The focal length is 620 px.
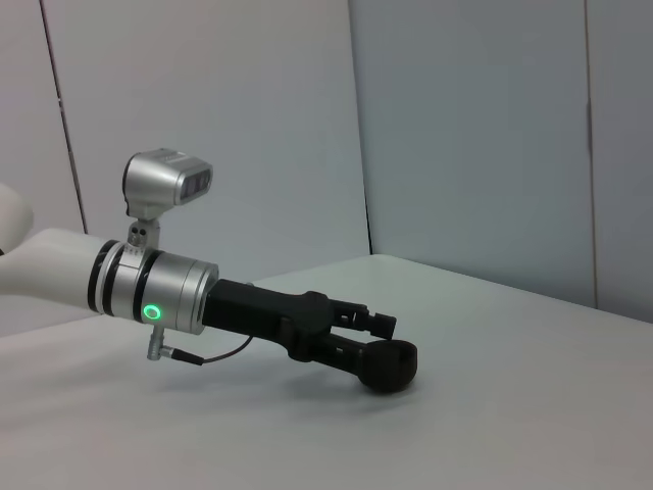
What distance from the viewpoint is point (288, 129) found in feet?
2.83

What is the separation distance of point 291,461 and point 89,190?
1.609 ft

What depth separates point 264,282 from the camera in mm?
856

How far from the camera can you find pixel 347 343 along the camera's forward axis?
0.47 metres

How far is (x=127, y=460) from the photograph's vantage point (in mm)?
419

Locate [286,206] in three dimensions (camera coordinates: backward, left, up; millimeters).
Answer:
(-876, 67, 57)

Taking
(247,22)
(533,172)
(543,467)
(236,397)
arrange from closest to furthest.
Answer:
(543,467) < (236,397) < (533,172) < (247,22)

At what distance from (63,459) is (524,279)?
50.9 cm

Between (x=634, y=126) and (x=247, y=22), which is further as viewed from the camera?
(x=247, y=22)

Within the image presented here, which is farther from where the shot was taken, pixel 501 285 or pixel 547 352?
pixel 501 285

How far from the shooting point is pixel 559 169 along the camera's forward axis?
643 mm

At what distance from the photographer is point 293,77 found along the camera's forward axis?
854 mm

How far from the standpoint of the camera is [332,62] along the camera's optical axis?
879 mm

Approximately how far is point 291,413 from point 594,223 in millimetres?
365

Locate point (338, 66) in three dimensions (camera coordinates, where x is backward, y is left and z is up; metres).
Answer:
(-0.886, -0.007, 0.257)

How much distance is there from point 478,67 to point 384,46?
0.17m

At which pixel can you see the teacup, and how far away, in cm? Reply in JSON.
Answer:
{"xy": [391, 365], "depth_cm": 46.5}

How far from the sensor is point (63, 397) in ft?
1.75
